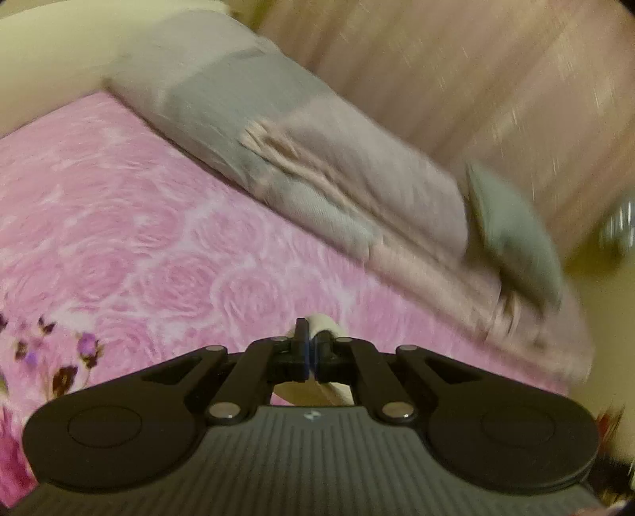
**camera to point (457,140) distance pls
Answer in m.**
1.474 m

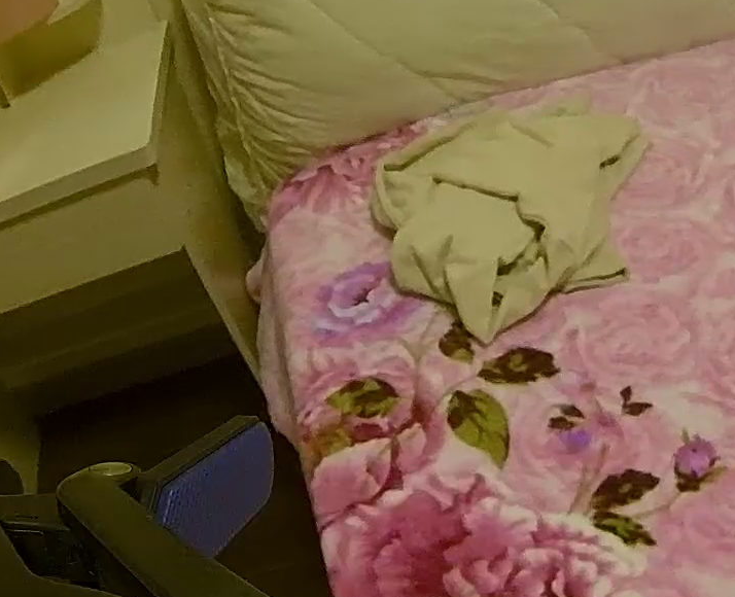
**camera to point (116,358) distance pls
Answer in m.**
1.395 m

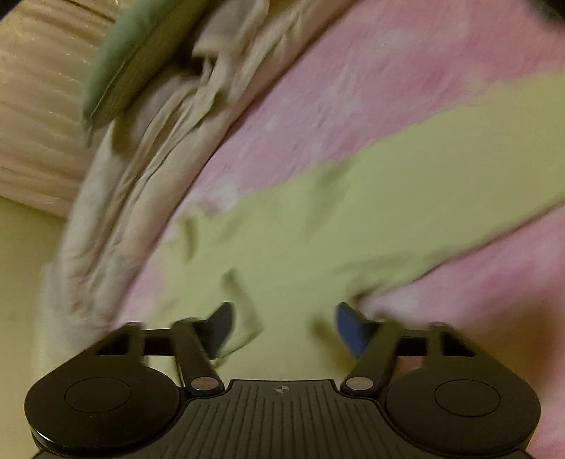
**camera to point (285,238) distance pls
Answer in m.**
0.285 m

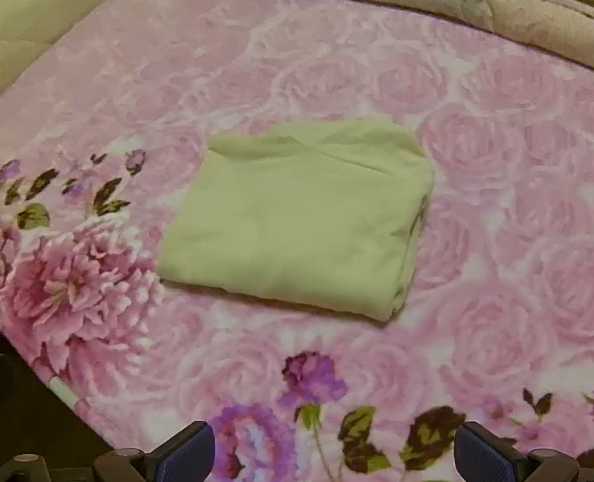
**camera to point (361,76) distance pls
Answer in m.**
0.603 m

